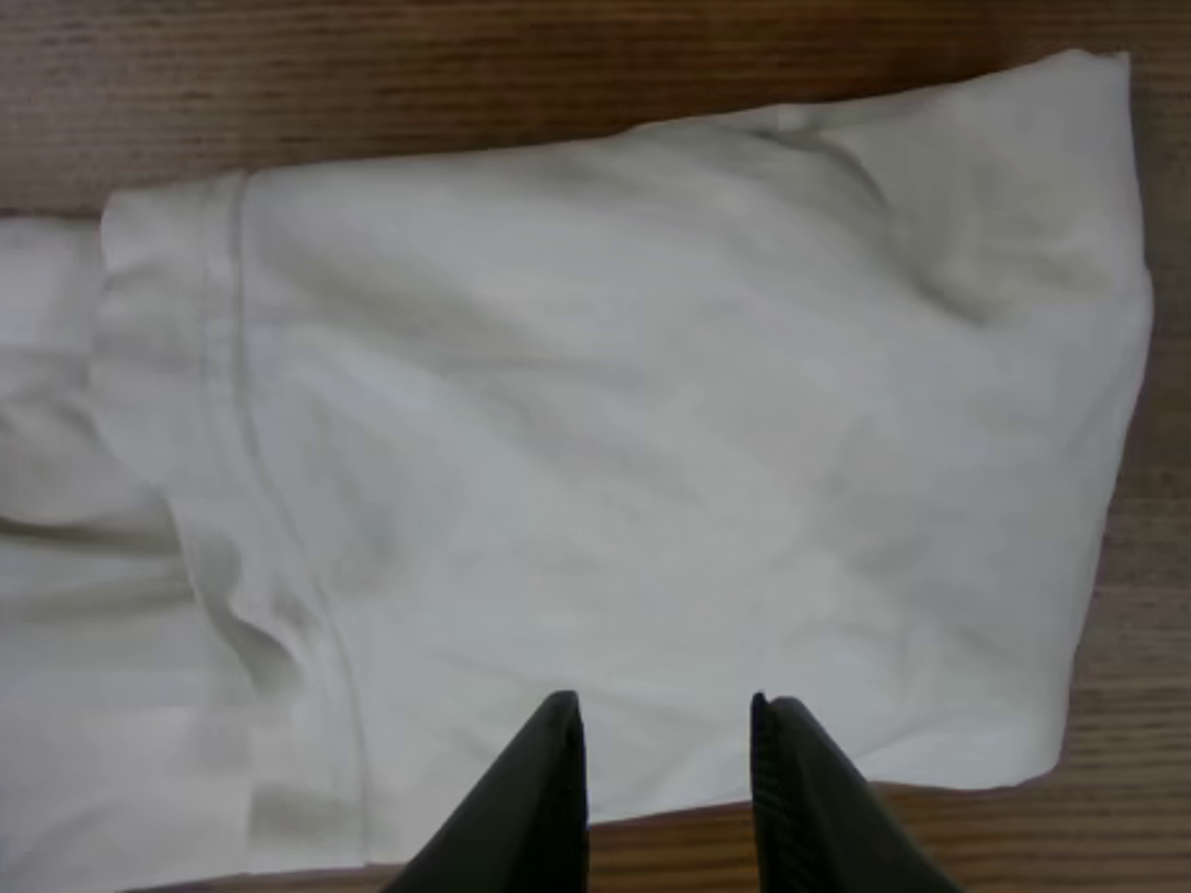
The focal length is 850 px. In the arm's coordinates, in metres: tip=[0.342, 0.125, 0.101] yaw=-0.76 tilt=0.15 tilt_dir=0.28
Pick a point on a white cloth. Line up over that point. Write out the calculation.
White cloth: pixel (624, 416)
Where the gripper would land: (655, 444)
Offset right in the image: about -0.008 m
Offset up in the image: about 0.007 m
Image right, in the arm's axes = (cos(yaw), sin(yaw)) = (cos(-0.76), sin(-0.76)) = (0.725, -0.689)
Image up, in the arm's axes = (-sin(yaw), cos(yaw)) = (0.689, 0.725)
Move = offset right * image right + offset up * image up = -0.008 * (0.725, -0.689) + 0.007 * (0.689, 0.725) = (-0.001, 0.011) m
Goal = tip + move = (0.342, 0.125) + (-0.001, 0.011) = (0.341, 0.136) m
Length of the move = sqrt((-0.001)^2 + 0.011^2) = 0.011 m
Lined up already (within 0.02 m)? 0.011 < 0.02, so yes
